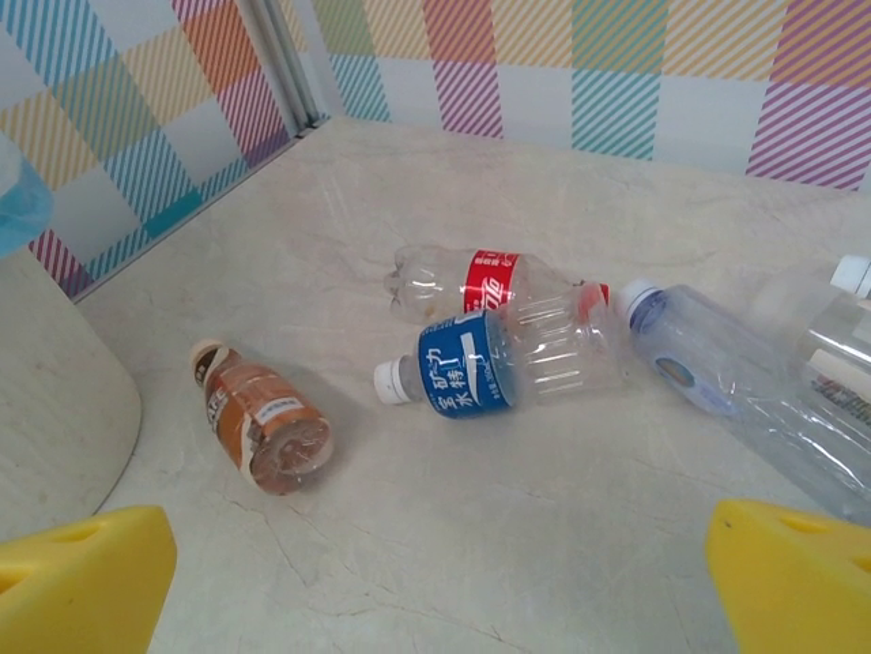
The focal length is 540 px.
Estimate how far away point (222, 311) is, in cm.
49.9
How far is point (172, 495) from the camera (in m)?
0.368
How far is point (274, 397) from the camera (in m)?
0.331
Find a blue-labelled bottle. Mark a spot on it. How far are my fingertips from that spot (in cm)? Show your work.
Where the fingertips would meet: at (437, 530), depth ≈ 9.3 cm
Blue-labelled bottle: at (482, 361), depth ≈ 32.2 cm
Forward = object depth − fingertip depth = 32.2 − 9.3 = 22.9 cm
Right of the fingertips ≈ 3.1 cm
Down from the fingertips ≈ -1.5 cm
Straight-line distance = √(forward² + right² + down²) = √(22.9² + 3.1² + (-1.5)²) = 23.2 cm
